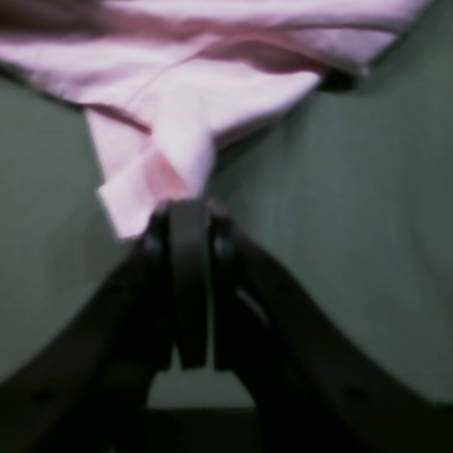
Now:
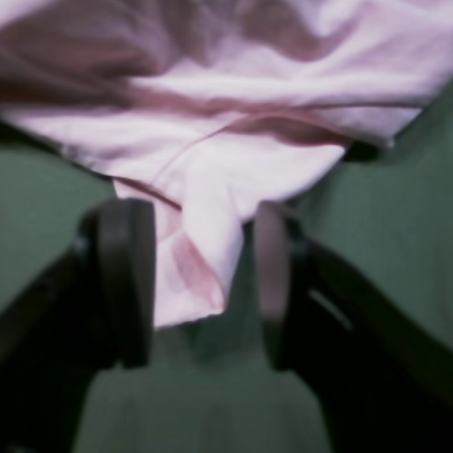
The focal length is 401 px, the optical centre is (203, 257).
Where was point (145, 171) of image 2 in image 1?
[117, 96]
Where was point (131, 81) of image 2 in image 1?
[105, 3]
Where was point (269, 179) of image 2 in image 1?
[243, 99]
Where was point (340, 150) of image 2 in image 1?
[314, 77]
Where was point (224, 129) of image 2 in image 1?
[199, 54]
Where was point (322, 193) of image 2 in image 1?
[296, 121]
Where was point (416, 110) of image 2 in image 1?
[391, 35]
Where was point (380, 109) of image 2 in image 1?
[355, 32]
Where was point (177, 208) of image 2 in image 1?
[148, 132]
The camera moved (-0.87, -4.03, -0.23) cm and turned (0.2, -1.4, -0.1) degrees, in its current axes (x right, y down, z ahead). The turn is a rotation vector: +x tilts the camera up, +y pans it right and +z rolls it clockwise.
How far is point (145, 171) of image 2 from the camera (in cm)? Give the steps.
Same point in image 1: (117, 96)
Lens distortion: small
Corrected for the turn = (117, 96) rotated by (-0.2, 1.4, 0.1) degrees = (128, 98)
Shift in y = 98 - 171 = -73 px
Pixels from centre = 98 - 257 = -159 px
Depth = (focal length · move down - pixels from centre · move ahead) / shift = (401 · (-4.03) - (-159) · (-0.23)) / (-73) = (-1616.03 - 36.57) / (-73) = -1652.6 / (-73) = 22.6 cm
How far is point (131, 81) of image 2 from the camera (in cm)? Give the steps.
Same point in image 1: (105, 3)
Lens distortion: small
Corrected for the turn = (105, 3) rotated by (-0.2, 1.4, 0.1) degrees = (116, 6)
Shift in y = 6 - 81 = -75 px
Pixels from centre = 6 - 257 = -251 px
Depth = (focal length · move down - pixels from centre · move ahead) / shift = (401 · (-4.03) - (-251) · (-0.23)) / (-75) = (-1616.03 - 57.73) / (-75) = -1673.76 / (-75) = 22.3 cm
